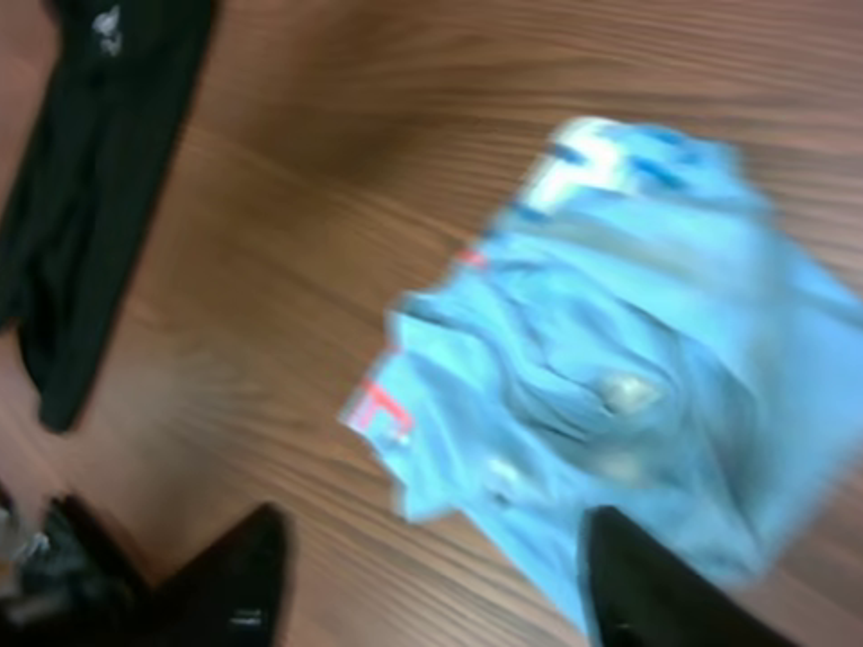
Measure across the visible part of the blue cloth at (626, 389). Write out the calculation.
Real span ≈ 20.8 cm
Edges: (476, 246), (787, 542)
Span in the image = sqrt((787 - 476)^2 + (542 - 246)^2) = 429 px
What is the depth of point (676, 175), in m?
0.264
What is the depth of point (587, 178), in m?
0.283
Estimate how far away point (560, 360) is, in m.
0.276
